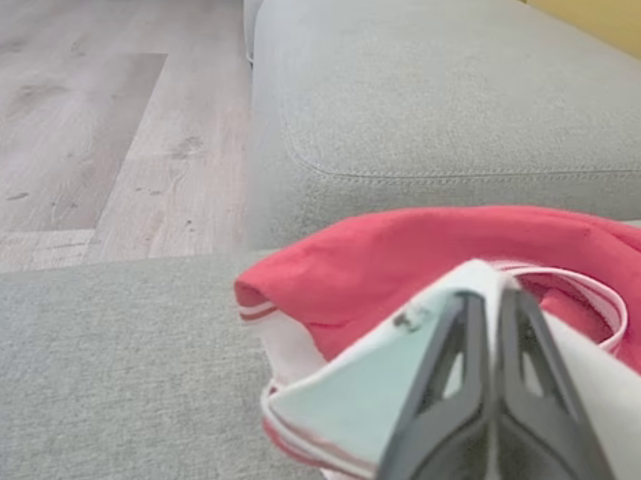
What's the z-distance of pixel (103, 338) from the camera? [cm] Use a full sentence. Pixel (103, 338) has a depth from the camera of 29.5 cm.
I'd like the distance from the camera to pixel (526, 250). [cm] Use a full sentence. From the viewpoint of this photo, pixel (526, 250) is 21.7 cm away.
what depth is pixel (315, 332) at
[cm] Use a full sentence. The range from the camera to pixel (315, 332) is 21.9 cm.
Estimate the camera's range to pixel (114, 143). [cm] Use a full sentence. Pixel (114, 143) sits 153.6 cm from the camera.
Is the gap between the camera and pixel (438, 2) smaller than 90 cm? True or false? false
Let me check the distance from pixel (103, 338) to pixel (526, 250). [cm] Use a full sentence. Measured in 3D, the distance from pixel (103, 338) to pixel (526, 250) is 17.5 cm.
